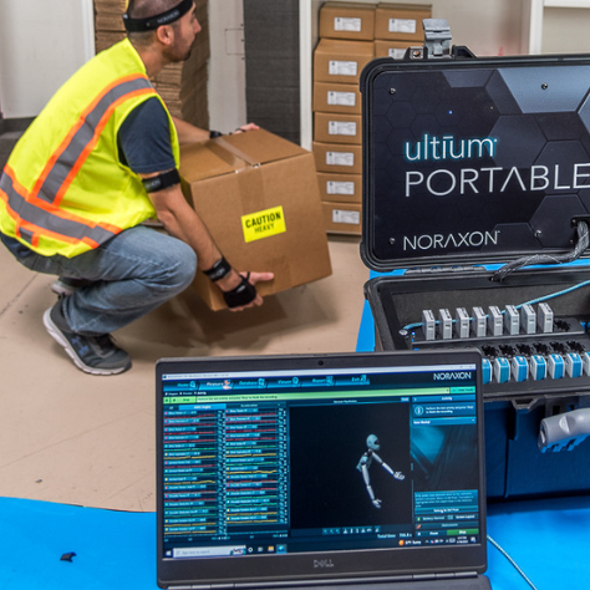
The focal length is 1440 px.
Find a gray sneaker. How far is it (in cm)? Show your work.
Location: (86, 346)
Opposite edges: (44, 316), (123, 371)
Apparent span = √((123 - 44)² + (371 - 316)²) = 96 px
Actual span ≈ 29.0 cm
Depth = focal length · actual span / apparent span = 1440 · 29.0 / 96 = 435.0 cm
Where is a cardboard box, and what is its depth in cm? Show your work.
Location: (258, 208)
Opposite edges: (219, 137), (299, 284)
Apparent span = √((299 - 219)² + (284 - 137)²) = 167 px
Actual span ≈ 49.9 cm
Depth = focal length · actual span / apparent span = 1440 · 49.9 / 167 = 430.3 cm
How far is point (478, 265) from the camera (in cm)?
299.4
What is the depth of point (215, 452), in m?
2.464
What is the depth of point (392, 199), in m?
2.888
